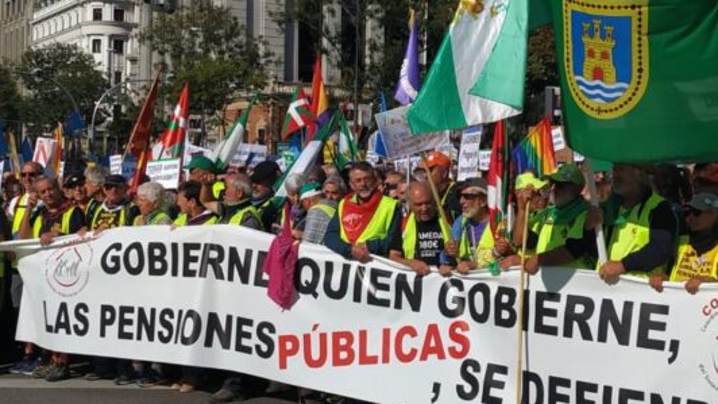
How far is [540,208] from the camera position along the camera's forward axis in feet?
25.5

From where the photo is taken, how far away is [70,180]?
411 inches

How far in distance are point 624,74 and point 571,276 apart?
1256 millimetres

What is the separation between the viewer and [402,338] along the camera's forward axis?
25.4ft

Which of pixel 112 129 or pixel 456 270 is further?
pixel 112 129

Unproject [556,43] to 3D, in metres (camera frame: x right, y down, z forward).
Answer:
(1.15, -0.92, 6.68)

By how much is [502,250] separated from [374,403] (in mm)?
1410

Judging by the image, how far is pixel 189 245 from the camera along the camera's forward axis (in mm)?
8901

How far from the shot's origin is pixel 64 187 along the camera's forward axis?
423 inches

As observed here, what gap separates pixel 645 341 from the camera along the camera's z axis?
260 inches

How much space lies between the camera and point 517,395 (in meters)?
7.12

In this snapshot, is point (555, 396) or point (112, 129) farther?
point (112, 129)

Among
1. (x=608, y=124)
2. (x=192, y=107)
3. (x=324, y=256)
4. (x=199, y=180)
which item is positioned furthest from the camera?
(x=192, y=107)

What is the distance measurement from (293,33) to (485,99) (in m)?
63.6

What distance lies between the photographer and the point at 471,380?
7404 millimetres

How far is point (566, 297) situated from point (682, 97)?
139cm

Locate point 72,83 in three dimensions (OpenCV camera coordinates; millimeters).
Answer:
(-19627, -8143, 79780)

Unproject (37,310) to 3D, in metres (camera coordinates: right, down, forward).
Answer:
(-2.67, 0.89, 9.70)

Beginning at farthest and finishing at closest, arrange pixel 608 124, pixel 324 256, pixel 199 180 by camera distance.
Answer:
pixel 199 180 → pixel 324 256 → pixel 608 124

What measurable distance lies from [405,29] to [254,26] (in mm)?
28242

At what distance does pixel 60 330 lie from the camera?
9.52 metres

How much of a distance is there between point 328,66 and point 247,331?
52.4 metres

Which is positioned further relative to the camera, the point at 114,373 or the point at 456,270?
the point at 114,373
